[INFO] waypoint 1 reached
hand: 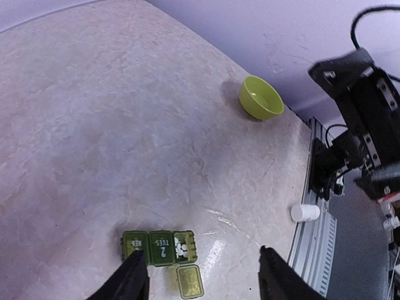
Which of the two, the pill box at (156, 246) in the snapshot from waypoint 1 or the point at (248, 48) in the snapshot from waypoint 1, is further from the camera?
the point at (248, 48) in the snapshot from waypoint 1
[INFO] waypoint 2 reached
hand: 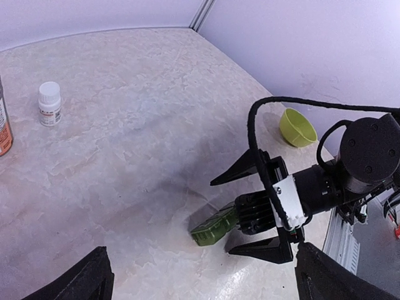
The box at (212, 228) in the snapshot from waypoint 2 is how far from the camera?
24.9 cm
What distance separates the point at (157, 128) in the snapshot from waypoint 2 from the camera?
35.6 cm
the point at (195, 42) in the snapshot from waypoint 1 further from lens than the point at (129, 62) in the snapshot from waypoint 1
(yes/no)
yes
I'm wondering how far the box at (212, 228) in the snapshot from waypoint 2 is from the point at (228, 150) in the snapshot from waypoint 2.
18.4 cm
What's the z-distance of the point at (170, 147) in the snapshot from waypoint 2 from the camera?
34.3 cm
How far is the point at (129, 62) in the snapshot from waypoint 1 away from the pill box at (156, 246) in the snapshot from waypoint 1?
33.7 cm
